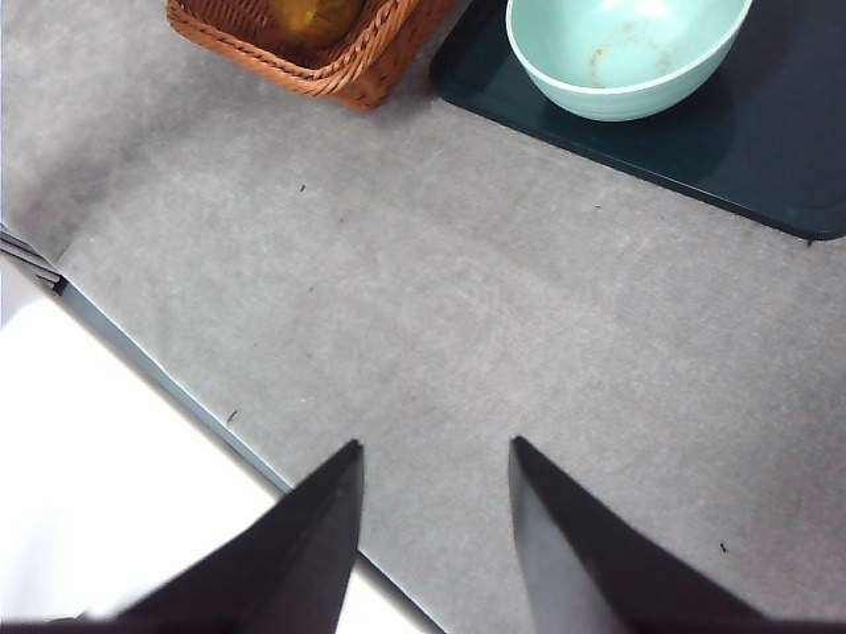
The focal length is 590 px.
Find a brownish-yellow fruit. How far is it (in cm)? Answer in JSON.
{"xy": [307, 23], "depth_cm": 39.9}
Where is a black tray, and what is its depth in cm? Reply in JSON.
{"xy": [754, 145], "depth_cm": 31.1}
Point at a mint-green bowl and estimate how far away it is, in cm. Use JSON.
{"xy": [612, 60], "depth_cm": 35.3}
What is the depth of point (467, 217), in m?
0.357
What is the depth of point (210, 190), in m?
0.433
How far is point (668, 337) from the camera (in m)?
0.297
